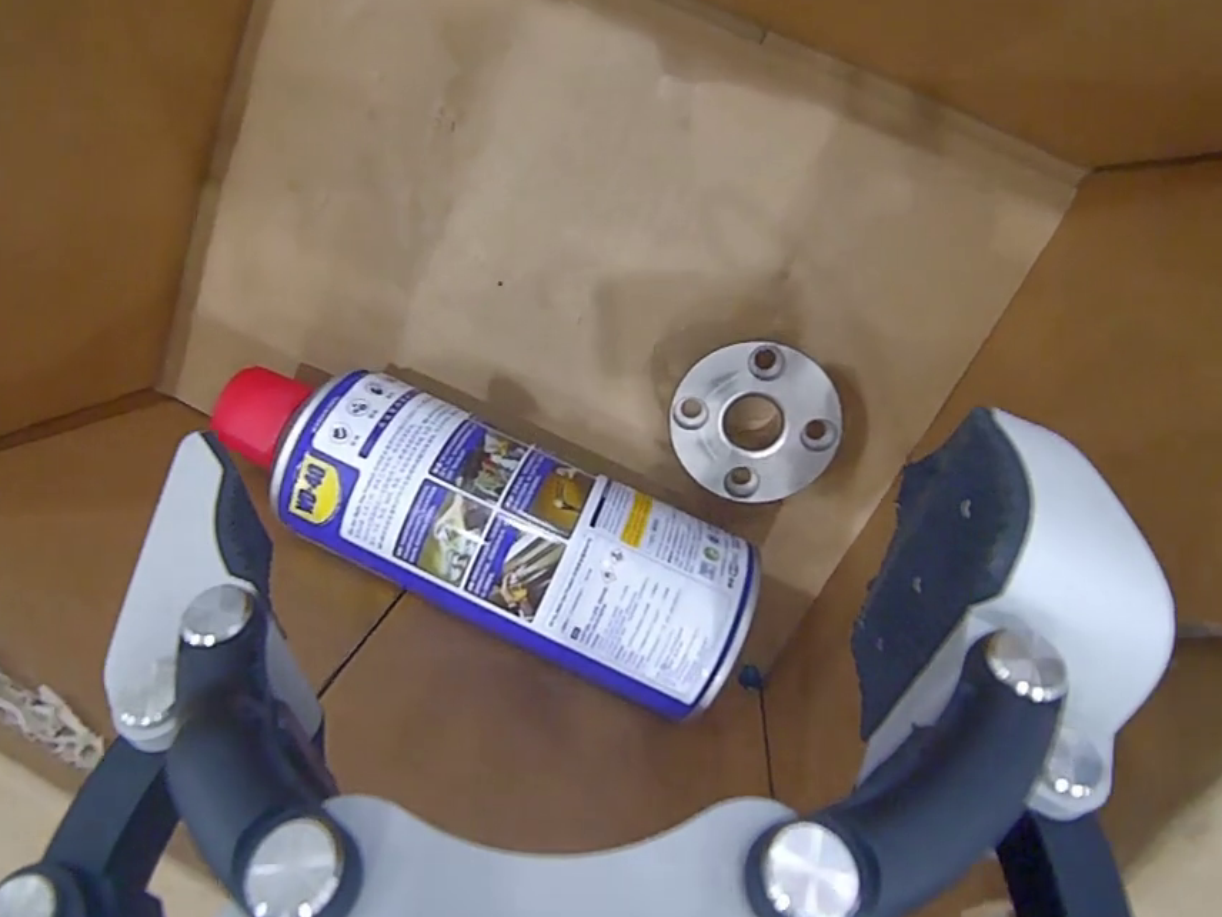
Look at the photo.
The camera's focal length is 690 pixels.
If the blue spray can located at (511, 539)'s image x-coordinate (increasing rightward) were mistakenly reported using the round metal flange located at (753, 417)'s, would the value be too small or too large?
=> Too large.
To drag the round metal flange located at (753, 417) away from the blue spray can located at (511, 539), should I pull it rightward in the picture?
=> Yes.
